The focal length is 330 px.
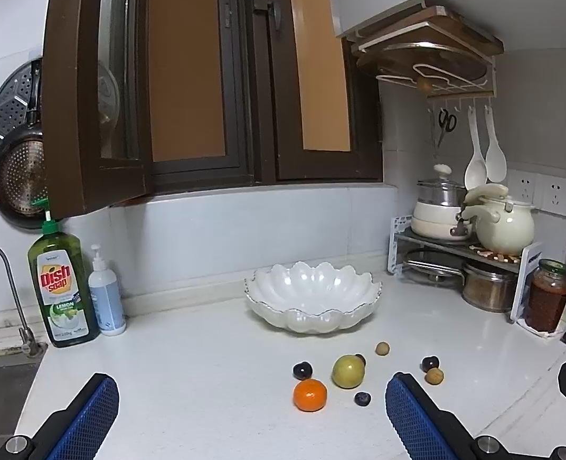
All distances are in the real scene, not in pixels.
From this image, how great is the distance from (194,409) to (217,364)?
11.3 cm

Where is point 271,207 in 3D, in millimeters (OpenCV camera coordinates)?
(-27, -55, 777)

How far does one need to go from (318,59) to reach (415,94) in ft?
0.984

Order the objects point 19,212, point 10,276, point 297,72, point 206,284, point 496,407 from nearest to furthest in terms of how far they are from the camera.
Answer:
1. point 496,407
2. point 10,276
3. point 19,212
4. point 206,284
5. point 297,72

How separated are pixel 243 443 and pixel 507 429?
35.3 centimetres

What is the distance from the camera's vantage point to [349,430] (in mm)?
338

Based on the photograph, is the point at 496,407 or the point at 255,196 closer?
the point at 496,407

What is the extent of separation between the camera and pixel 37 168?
503 mm

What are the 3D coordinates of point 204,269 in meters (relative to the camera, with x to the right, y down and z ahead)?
(-0.181, 0.090, 0.733)

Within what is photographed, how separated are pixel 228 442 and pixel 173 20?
97.5cm

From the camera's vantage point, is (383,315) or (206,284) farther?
(206,284)

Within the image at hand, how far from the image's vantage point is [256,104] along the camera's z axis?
31.13 inches

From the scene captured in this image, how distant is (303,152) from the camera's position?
0.860m

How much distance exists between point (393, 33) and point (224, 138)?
0.517 meters

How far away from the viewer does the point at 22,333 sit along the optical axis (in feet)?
1.577

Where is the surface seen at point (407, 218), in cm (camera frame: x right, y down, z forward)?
(35.6, -4.0, 88.3)

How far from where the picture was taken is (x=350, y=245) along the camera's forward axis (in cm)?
89.5

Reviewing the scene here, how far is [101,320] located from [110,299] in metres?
0.052

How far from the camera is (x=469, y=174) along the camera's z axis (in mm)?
734

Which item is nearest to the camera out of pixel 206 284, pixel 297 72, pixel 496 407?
pixel 496 407

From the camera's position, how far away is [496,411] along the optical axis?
1.084ft

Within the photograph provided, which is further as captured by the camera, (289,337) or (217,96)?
(217,96)

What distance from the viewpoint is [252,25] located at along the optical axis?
2.443ft
